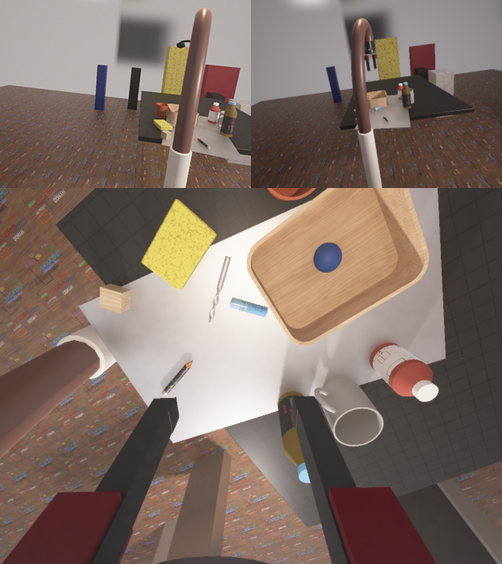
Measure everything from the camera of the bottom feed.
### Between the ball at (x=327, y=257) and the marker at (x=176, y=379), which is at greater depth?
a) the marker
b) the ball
a

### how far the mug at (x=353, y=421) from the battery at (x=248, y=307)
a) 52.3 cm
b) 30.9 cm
b

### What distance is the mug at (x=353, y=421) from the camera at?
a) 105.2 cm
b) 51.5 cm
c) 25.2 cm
b

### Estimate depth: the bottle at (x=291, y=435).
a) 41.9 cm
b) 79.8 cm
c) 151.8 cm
a

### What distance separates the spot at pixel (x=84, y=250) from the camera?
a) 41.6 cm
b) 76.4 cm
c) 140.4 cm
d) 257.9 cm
a

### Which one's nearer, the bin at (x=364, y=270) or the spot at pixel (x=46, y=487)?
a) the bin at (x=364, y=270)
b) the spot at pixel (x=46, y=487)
a

